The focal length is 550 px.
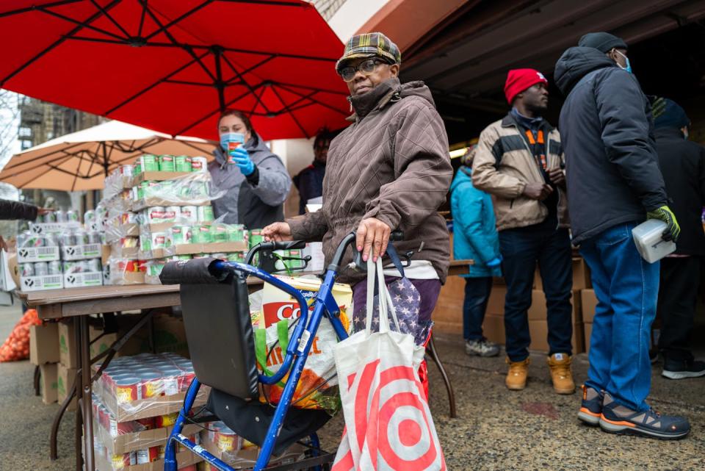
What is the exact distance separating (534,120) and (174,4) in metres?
2.66

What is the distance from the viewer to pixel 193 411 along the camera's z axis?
8.14 ft

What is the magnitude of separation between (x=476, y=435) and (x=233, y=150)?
2.14 meters

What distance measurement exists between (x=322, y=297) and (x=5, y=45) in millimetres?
3762

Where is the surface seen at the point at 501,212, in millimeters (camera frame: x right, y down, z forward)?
(1026, -157, 3822)

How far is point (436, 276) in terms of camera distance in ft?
7.05

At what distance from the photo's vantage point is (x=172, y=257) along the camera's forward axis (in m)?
3.07

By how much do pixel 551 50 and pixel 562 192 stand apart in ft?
10.4

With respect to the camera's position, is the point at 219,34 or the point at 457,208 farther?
the point at 457,208

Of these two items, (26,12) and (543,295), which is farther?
(543,295)

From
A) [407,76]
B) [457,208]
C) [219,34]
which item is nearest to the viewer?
[219,34]

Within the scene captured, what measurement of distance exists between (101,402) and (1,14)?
2.76m

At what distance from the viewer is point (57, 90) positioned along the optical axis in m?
4.91

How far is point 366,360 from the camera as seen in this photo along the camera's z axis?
67.1 inches

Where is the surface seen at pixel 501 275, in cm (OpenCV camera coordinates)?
(137, 36, 510)

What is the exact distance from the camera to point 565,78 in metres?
3.23

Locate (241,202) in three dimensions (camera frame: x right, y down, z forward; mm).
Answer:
(-801, -238, 3986)

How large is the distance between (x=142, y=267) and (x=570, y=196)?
8.30 ft

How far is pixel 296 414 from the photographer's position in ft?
6.08

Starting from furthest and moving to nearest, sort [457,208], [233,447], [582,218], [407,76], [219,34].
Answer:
[407,76] > [457,208] > [219,34] > [582,218] > [233,447]

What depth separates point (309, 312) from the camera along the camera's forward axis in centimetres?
188

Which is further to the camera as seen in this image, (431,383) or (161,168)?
(431,383)

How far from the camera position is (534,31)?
5609 mm
